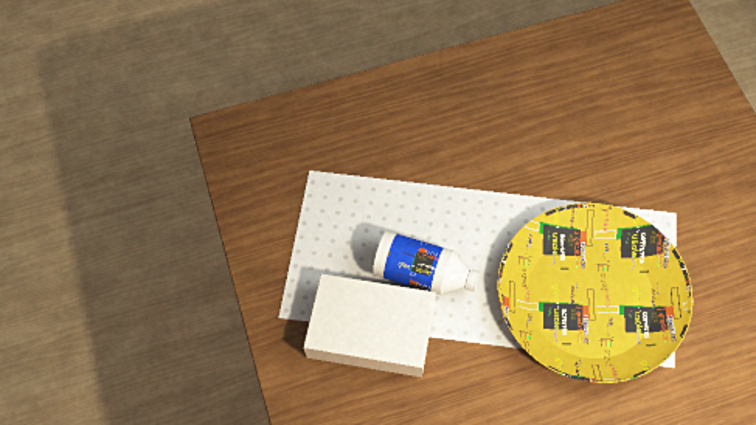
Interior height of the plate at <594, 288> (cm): 3.2cm
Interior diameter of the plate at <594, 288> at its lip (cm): 26.0cm
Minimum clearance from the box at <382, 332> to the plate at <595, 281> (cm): 8.5cm
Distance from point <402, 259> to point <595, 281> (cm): 27.5cm
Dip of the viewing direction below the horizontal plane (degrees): 63°
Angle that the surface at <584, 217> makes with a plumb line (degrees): 53°
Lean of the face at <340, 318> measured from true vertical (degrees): 90°
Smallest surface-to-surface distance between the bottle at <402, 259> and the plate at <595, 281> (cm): 2.4cm
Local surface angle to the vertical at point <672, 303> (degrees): 54°
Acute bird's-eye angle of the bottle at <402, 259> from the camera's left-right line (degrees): 19°
